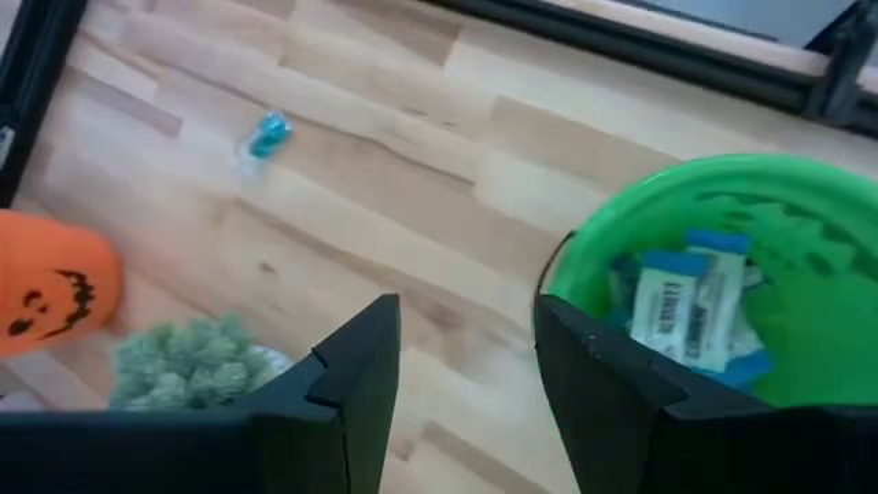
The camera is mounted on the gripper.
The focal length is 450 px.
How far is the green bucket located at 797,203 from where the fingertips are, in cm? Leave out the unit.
18.8

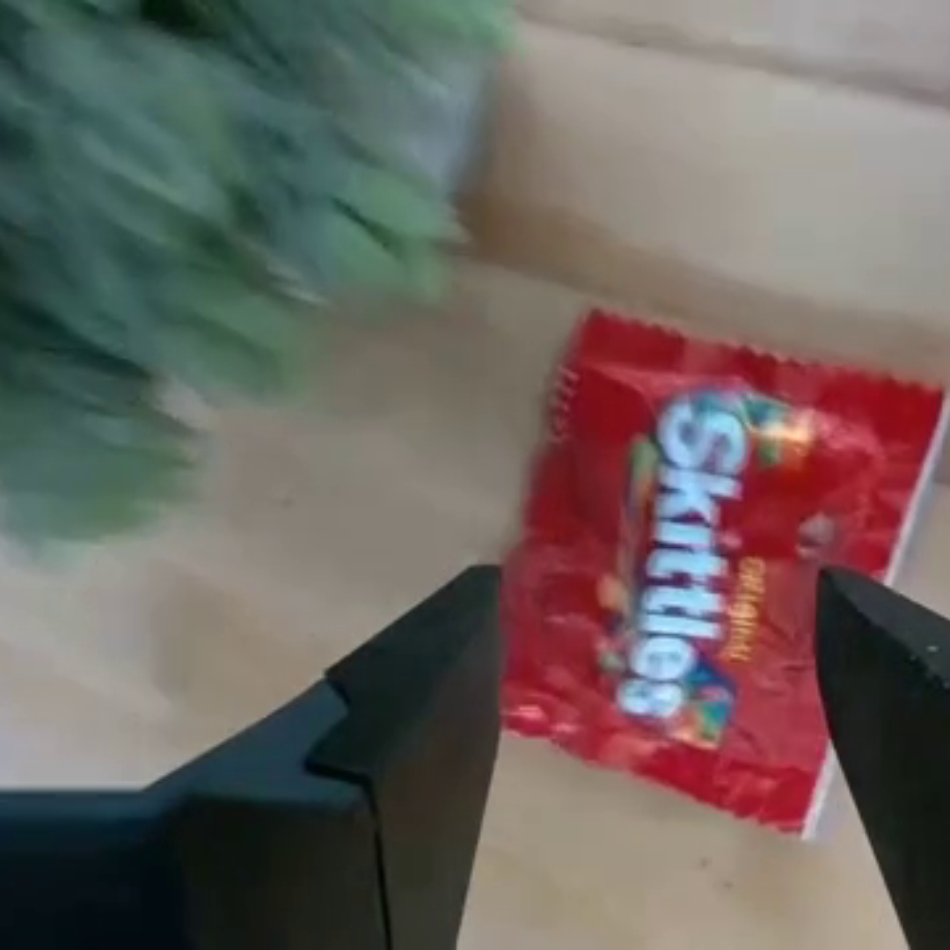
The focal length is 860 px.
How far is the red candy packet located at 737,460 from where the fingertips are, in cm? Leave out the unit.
4.6

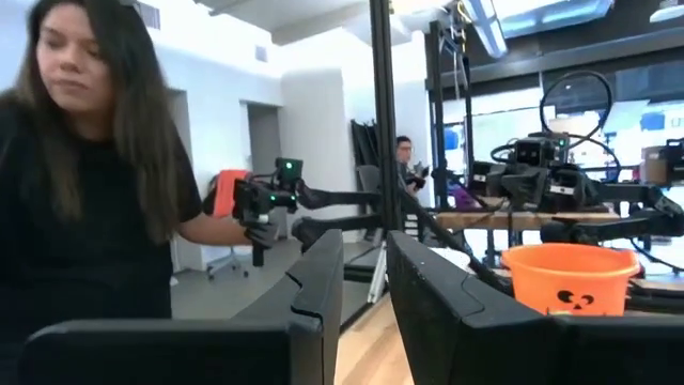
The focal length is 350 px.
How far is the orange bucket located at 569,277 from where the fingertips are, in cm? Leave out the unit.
44.4

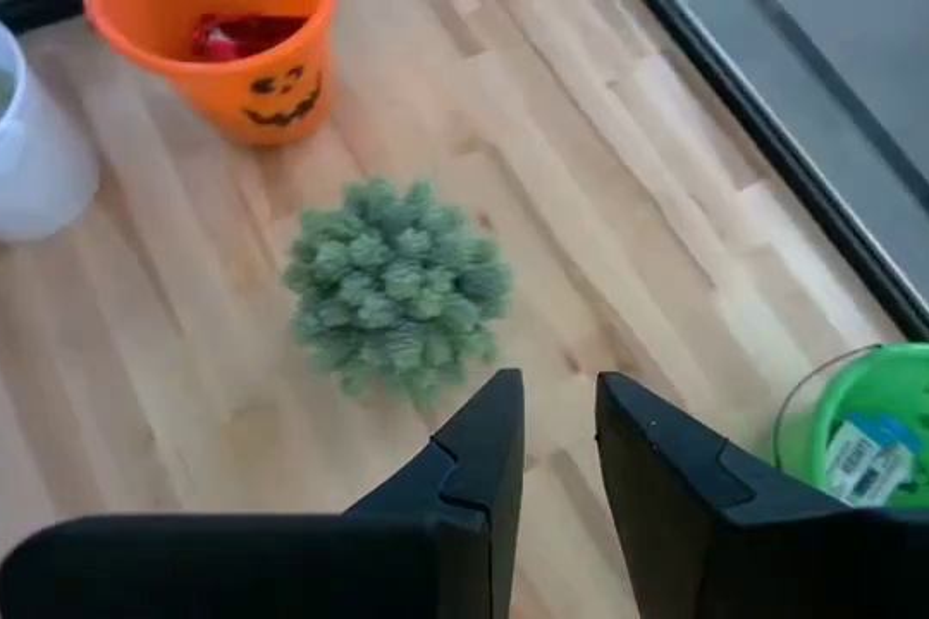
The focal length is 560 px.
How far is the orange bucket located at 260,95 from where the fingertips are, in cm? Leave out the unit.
39.9

